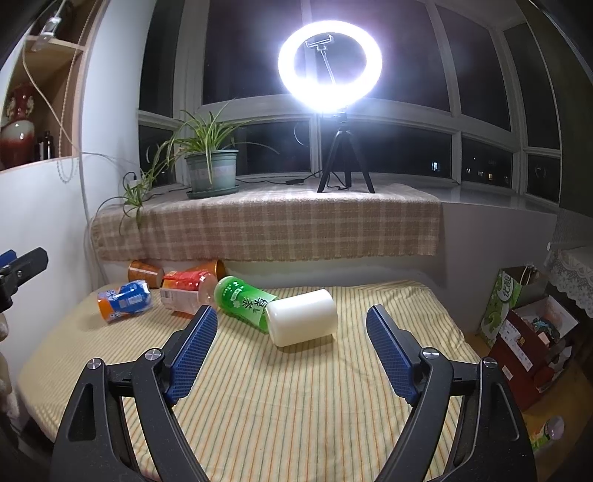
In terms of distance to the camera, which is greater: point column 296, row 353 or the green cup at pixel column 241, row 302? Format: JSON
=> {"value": "green cup at pixel column 241, row 302"}
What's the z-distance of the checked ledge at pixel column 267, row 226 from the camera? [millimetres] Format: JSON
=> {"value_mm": 460}
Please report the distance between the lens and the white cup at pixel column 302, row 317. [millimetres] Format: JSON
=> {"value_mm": 305}
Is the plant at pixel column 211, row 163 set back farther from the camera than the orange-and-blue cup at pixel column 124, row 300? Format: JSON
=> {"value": true}
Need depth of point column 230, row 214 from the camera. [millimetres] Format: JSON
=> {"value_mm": 456}
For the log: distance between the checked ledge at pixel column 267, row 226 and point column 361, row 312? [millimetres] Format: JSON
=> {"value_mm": 248}
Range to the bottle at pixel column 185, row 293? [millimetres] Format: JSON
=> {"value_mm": 360}
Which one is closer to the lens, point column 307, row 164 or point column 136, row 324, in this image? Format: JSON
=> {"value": "point column 136, row 324"}
